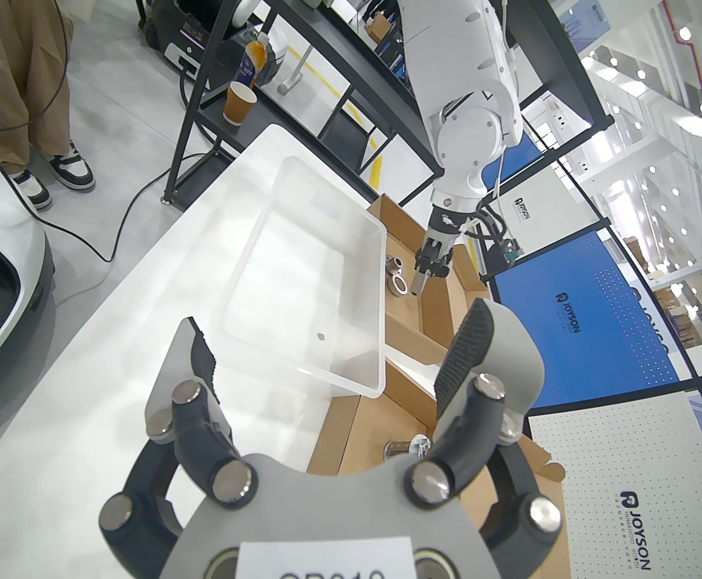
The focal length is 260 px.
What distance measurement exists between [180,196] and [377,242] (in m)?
0.996

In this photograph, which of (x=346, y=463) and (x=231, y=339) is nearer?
(x=231, y=339)

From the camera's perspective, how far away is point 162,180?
1.102 m

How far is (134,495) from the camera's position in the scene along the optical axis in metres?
0.061

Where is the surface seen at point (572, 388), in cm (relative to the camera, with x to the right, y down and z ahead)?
(153.6, 65.1, 169.7)

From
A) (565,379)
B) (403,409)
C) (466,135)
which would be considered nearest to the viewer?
(466,135)

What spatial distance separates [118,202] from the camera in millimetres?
967

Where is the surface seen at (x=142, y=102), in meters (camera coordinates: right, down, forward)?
(-0.975, -0.913, 1.177)

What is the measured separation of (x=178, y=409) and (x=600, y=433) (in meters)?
2.096

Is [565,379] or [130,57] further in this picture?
[565,379]

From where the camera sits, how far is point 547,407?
1.771 meters

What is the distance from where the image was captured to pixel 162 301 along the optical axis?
27.0 centimetres

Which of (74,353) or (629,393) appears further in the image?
(629,393)

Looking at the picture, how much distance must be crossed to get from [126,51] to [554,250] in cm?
325.0

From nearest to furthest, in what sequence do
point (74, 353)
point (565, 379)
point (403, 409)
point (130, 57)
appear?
point (74, 353)
point (403, 409)
point (130, 57)
point (565, 379)

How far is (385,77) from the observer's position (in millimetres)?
674

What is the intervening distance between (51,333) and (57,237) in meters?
0.330

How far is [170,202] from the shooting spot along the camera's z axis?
41.79 inches

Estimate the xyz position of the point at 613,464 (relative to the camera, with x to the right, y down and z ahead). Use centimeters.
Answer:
(138.1, 88.0, 123.3)

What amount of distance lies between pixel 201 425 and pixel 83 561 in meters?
0.237

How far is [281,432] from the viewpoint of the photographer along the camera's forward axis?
0.292 meters

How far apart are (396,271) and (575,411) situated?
189.3 cm

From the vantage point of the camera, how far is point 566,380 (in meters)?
1.737
